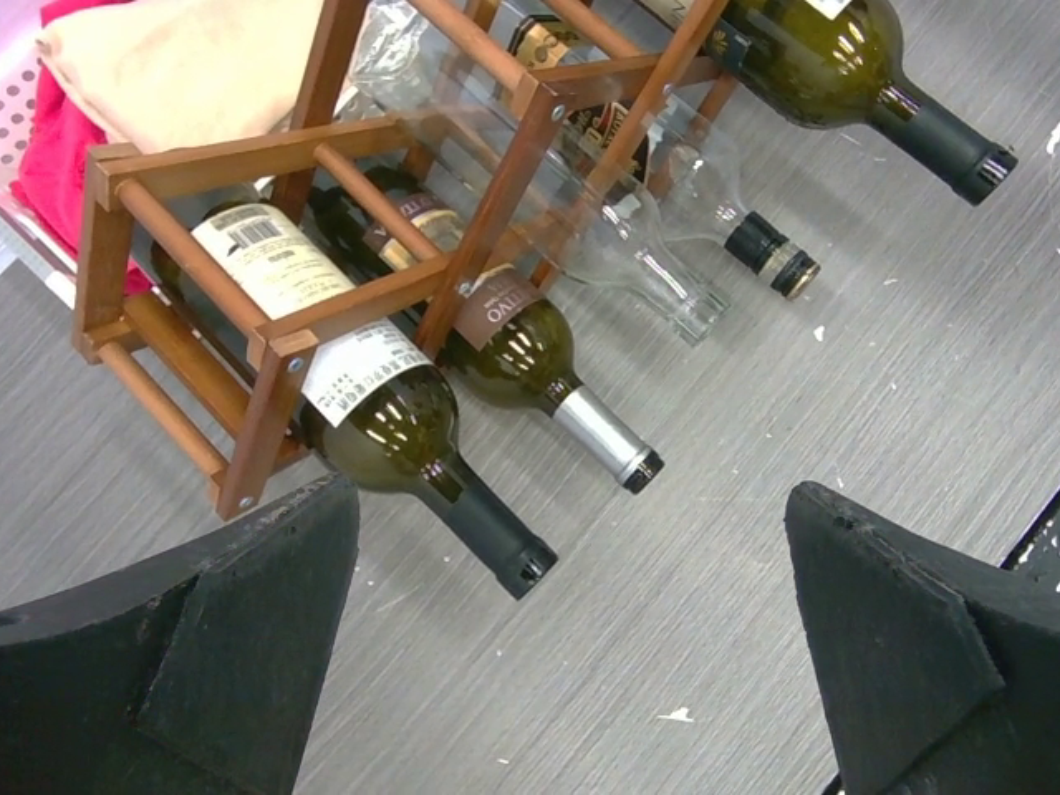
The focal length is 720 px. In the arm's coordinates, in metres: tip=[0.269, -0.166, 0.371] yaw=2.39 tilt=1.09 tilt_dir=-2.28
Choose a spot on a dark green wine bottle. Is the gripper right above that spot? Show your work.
Dark green wine bottle: at (812, 50)
Where the gripper would land: (613, 536)
Gap right in the picture ≈ 0.109 m
Gap up in the picture ≈ 0.240 m
Picture right, in the arm's axes = (cos(yaw), sin(yaw)) = (cos(2.39), sin(2.39)) = (-0.731, 0.683)
Picture up, in the arm's axes = (-sin(yaw), cos(yaw)) = (-0.683, -0.731)
Move = gap right × picture right + gap up × picture up = 0.109 × (-0.731, 0.683) + 0.240 × (-0.683, -0.731) = (-0.244, -0.101) m
Target = tip + move = (0.269, -0.166) + (-0.244, -0.101) = (0.025, -0.267) m
Length of the move = √((-0.244)² + (-0.101)²) = 0.264 m
Lined up (within 0.02 m)? 0.264 ≥ 0.02, so no
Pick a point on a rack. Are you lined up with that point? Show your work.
Rack: at (134, 181)
Where the gripper would land: (613, 536)
Gap right in the picture ≈ -0.202 m
Gap up in the picture ≈ 0.146 m
Picture right, in the arm's axes = (cos(yaw), sin(yaw)) = (cos(2.39), sin(2.39)) = (-0.731, 0.683)
Picture up, in the arm's axes = (-sin(yaw), cos(yaw)) = (-0.683, -0.731)
Move = gap right × picture right + gap up × picture up = -0.202 × (-0.731, 0.683) + 0.146 × (-0.683, -0.731) = (0.048, -0.245) m
Target = tip + move = (0.269, -0.166) + (0.048, -0.245) = (0.317, -0.411) m
Length of the move = √(0.048² + (-0.245)²) = 0.250 m
Lined up (within 0.02 m)? 0.250 ≥ 0.02, so no
